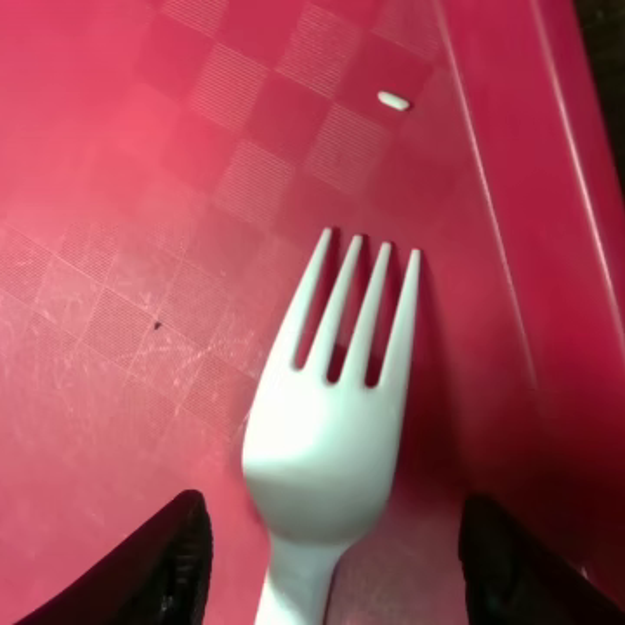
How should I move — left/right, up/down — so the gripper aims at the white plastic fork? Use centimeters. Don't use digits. Zero centimetres to the left, then two centimetres up
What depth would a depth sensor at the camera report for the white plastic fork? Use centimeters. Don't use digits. Nine centimetres
